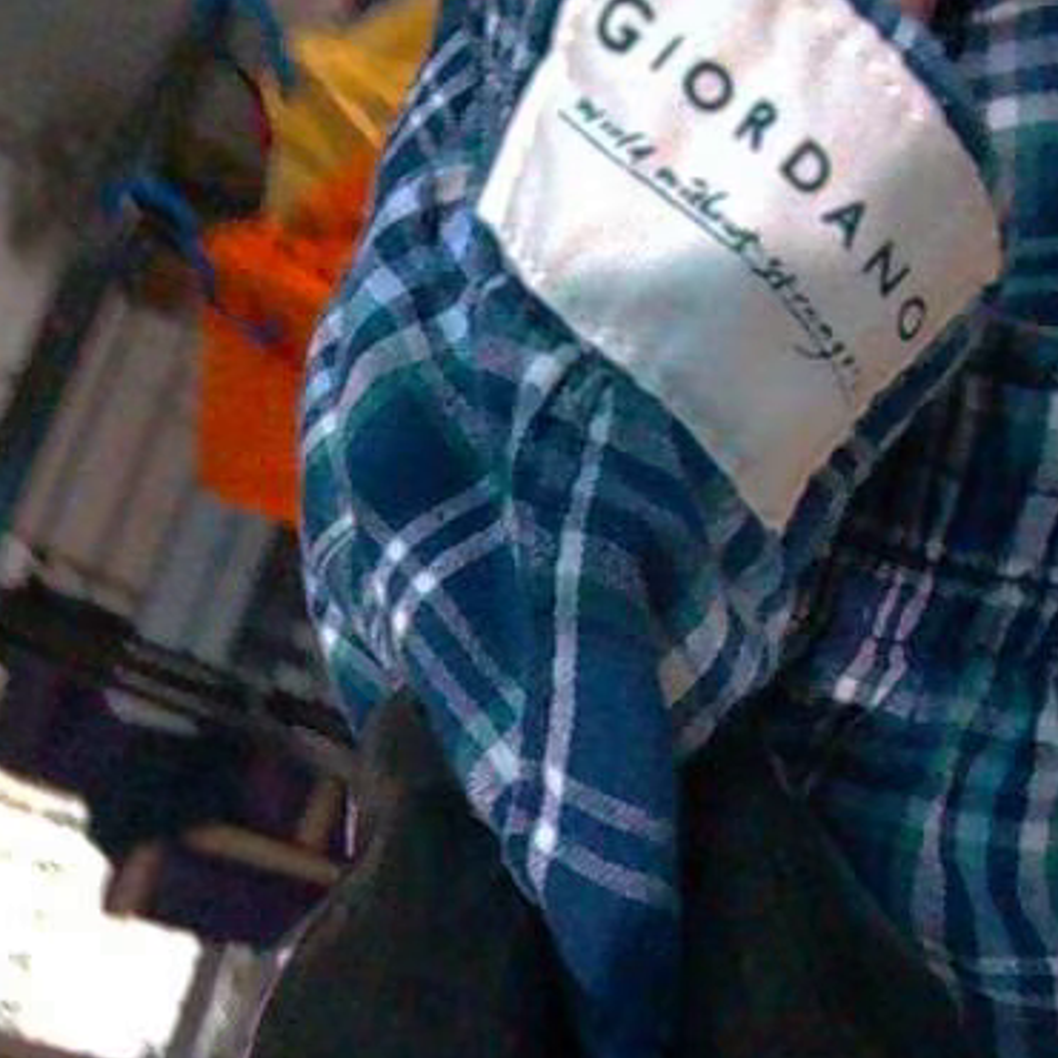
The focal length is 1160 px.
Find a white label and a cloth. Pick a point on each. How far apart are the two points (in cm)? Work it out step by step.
White label: pixel (744, 207), depth: about 6.8 cm
Cloth: pixel (604, 710), depth: about 6.4 cm
Difference in the image plane: about 3.1 cm
Depth difference = 6.8 - 6.4 = 0.4 cm
Total distance = sqrt(difference in the image plane^2 + depth difference^2) = sqrt(3.1^2 + 0.4^2) = 3.1 cm
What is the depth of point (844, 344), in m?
0.071
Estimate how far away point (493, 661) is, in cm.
6.9
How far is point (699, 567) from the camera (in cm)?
7.1
